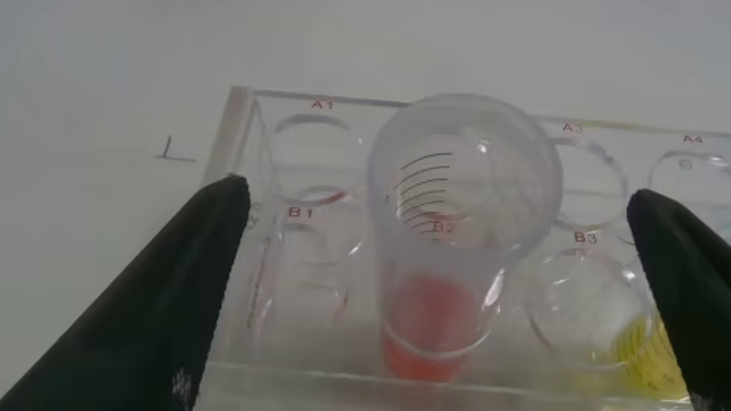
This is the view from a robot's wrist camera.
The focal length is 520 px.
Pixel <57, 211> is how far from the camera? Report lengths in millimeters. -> 211 mm
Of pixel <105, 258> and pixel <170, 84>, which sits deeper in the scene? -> Pixel <170, 84>
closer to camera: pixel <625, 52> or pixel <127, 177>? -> Pixel <127, 177>
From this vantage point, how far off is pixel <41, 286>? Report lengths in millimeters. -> 194 mm
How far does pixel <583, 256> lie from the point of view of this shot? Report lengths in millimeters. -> 186 mm
